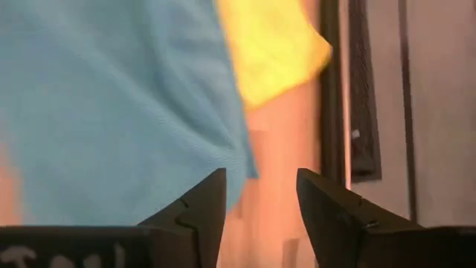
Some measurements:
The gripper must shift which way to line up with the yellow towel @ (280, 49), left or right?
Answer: right
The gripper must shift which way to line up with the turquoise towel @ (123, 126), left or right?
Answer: left
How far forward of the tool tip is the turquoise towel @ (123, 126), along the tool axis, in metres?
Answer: approx. 0.106 metres
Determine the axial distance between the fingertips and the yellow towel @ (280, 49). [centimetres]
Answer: approx. 19.5 centimetres
